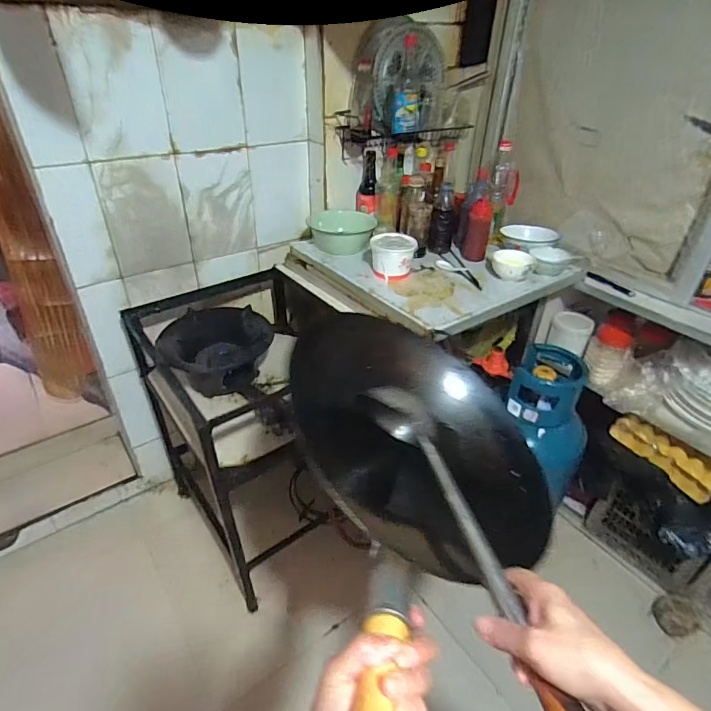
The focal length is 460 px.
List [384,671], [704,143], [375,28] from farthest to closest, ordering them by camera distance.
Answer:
[375,28] → [704,143] → [384,671]

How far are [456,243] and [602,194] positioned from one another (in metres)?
0.415

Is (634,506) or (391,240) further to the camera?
(634,506)

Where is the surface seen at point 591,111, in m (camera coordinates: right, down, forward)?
(0.640, -0.663, 1.244)

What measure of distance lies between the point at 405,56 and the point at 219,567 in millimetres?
1573

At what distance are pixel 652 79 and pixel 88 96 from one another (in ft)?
4.351

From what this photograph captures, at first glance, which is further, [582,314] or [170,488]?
[170,488]

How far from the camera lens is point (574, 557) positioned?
4.946ft

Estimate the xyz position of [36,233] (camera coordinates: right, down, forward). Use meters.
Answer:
(-0.907, -0.347, 1.302)

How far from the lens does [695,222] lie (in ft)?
3.666

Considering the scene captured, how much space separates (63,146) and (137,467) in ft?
3.419

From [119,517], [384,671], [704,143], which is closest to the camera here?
[384,671]

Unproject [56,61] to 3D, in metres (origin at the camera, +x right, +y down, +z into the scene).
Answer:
(-0.629, -0.618, 0.964)

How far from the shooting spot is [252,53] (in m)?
1.174

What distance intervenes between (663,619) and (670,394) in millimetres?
659

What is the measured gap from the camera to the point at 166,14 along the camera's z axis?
102.9cm

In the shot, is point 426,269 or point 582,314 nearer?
point 426,269

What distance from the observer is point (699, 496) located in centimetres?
127.5

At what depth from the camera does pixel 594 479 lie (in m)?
1.496

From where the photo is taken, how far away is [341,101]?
127.1 centimetres

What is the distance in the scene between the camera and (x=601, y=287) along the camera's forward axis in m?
1.323

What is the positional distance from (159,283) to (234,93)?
0.547 metres

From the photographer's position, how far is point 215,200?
4.274ft
